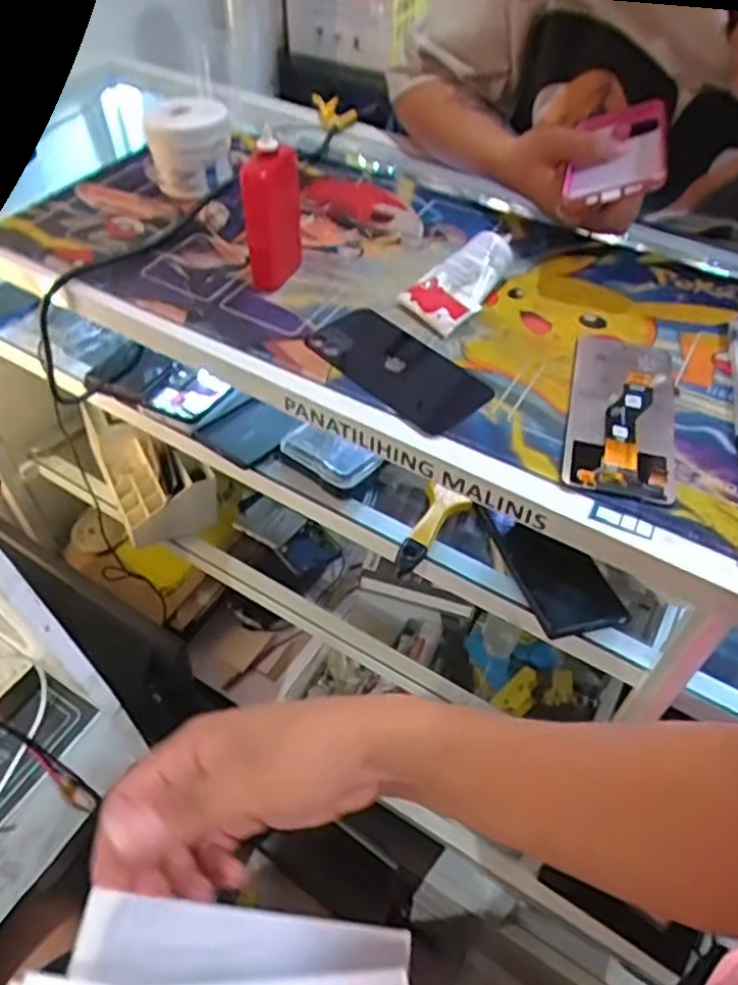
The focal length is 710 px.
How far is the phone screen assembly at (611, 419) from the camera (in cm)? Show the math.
Endpoints: (618, 339), (618, 495)
Actual size ≈ 10.8 cm
Size in pixels = 495 − 339 = 156 px
Depth = focal length × actual size ÷ size in pixels = 710 × 10.8 ÷ 156 = 49.2 cm
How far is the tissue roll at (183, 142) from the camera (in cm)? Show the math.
Endpoints: (188, 96), (188, 200)
Actual size ≈ 9.4 cm
Size in pixels = 200 − 96 = 104 px
Depth = focal length × actual size ÷ size in pixels = 710 × 9.4 ÷ 104 = 64.2 cm
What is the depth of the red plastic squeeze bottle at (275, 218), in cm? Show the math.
Endpoints: (258, 145), (267, 292)
Actual size ≈ 11.2 cm
Size in pixels = √((267 − 258)² + (292 − 145)²) = 147 px
Depth = focal length × actual size ÷ size in pixels = 710 × 11.2 ÷ 147 = 54.1 cm
